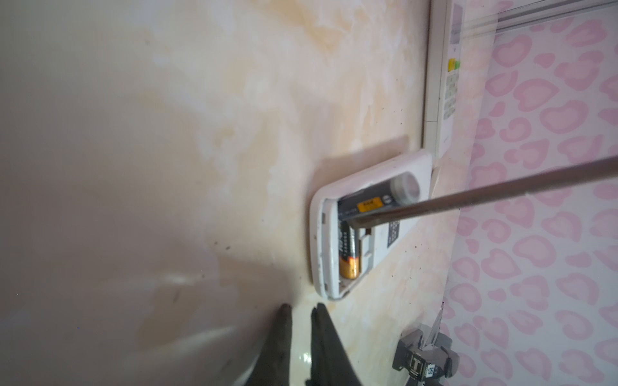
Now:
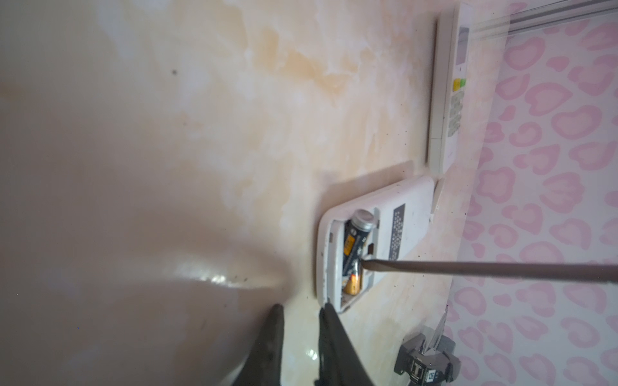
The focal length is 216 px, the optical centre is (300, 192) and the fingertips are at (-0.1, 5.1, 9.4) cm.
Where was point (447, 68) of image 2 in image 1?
[442, 46]
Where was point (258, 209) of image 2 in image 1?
[242, 166]
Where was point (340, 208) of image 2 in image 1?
[333, 185]
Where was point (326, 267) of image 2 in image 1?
[321, 251]
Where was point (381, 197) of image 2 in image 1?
[377, 172]
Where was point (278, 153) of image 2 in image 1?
[264, 104]
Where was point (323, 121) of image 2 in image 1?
[315, 79]
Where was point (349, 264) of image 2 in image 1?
[346, 243]
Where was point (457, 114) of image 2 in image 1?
[452, 97]
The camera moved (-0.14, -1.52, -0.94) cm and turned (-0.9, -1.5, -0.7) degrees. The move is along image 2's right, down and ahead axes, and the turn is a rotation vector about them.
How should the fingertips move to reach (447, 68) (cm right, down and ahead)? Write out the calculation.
Match in image 1: (442, 46)
Lens distortion: small
With the camera's turn undone = (442, 46) rotated by (0.9, 1.5, 0.7) degrees = (454, 40)
Parallax in y = 40 − 68 = -28 px
Pixels from centre = 40 − 192 = -152 px
Depth = (focal length × move down − pixels from centre × move ahead) / parallax = (216 × (-1.52) − (-152) × (-0.94)) / (-28) = (-328.32 − 142.88) / (-28) = -471.2 / (-28) = 16.8 cm
Right of the camera ≈ 11.5 cm
Down from the camera ≈ -9.1 cm
Offset = (right, down, depth) − fingertips = (11.5, -9.1, 16.8) − (-0.1, 5.1, 9.4) = (11.6, -14.2, 7.4) cm
Is that point where the fingertips would close? no
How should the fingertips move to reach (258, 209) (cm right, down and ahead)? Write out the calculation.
Match in image 1: (242, 166)
Lens distortion: small
With the camera's turn undone = (242, 166) rotated by (0.9, 1.5, 0.7) degrees = (248, 162)
Parallax in y = 162 − 209 = -47 px
Pixels from centre = 162 − 192 = -30 px
Depth = (focal length × move down − pixels from centre × move ahead) / parallax = (216 × (-1.52) − (-30) × (-0.94)) / (-47) = (-328.32 − 28.2) / (-47) = -356.52 / (-47) = 7.6 cm
Right of the camera = (x − centre x) × depth / focal length = (258 − 300) × 7.6 / 216 = -1.5 cm
Down from the camera = (y − centre y) × depth / focal length = (209 − 192) × 7.6 / 216 = 0.6 cm
Offset = (right, down, depth) − fingertips = (-1.5, 0.6, 7.6) − (-0.1, 5.1, 9.4) = (-1.4, -4.5, -1.8) cm
Is that point where the fingertips would close? no
